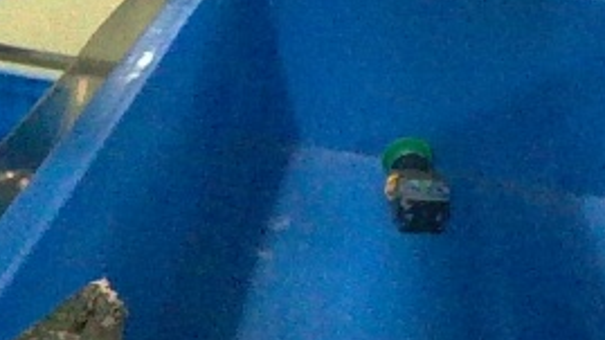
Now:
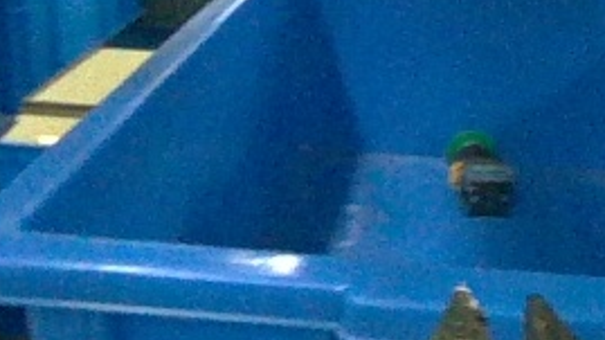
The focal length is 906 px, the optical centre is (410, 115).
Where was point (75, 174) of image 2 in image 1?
[10, 285]
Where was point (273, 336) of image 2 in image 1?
out of view
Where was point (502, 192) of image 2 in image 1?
[437, 211]
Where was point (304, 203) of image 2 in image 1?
[232, 202]
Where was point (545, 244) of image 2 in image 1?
[473, 267]
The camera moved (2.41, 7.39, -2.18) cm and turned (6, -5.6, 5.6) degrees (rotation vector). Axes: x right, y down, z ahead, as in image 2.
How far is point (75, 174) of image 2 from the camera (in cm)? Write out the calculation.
Same point in image 1: (10, 285)
Lens distortion: small
Corrected for the turn = (10, 285) rotated by (-6, 5.6, -5.6) degrees = (125, 411)
Parallax in y = 411 - 174 = 237 px
Pixels from centre = 411 - 115 = 296 px
Depth = (focal length · move down - pixels from centre · move ahead) / parallax = (906 · 7.39 - 296 · (-2.18)) / 237 = (6695.34 - (-645.28)) / 237 = 7340.62 / 237 = 31.0 cm
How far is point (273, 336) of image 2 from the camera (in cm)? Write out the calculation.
Same point in image 1: out of view, so can't triangulate
Depth ≈ 26.0 cm
